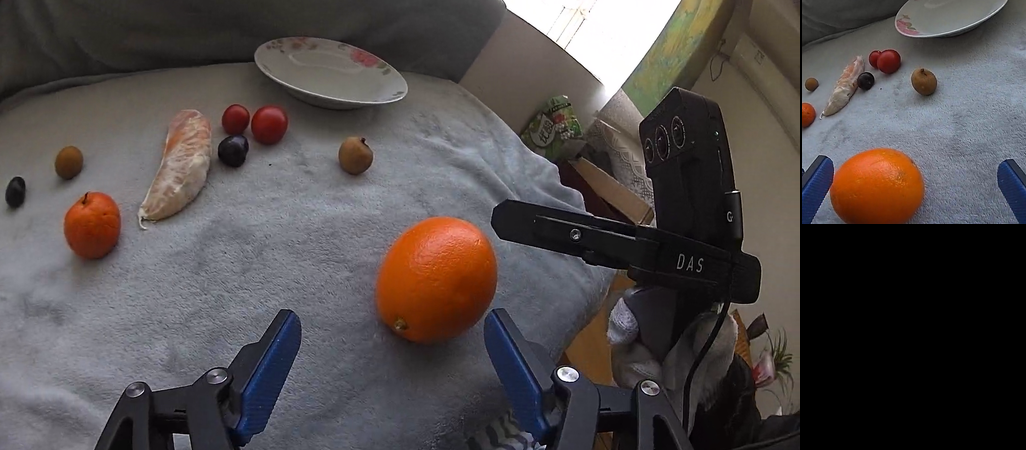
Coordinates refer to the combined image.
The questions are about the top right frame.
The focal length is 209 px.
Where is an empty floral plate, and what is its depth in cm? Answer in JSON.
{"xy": [952, 6], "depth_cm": 31.1}
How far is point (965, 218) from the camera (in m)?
0.134
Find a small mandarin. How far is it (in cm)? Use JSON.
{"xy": [803, 115], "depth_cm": 28.6}
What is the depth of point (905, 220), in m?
0.129
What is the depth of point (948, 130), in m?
0.187
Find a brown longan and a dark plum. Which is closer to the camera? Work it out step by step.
Brown longan: pixel (924, 81), depth ≈ 21.6 cm
Dark plum: pixel (865, 80), depth ≈ 27.9 cm
Depths: 21.6 < 27.9
Closer to the camera: brown longan
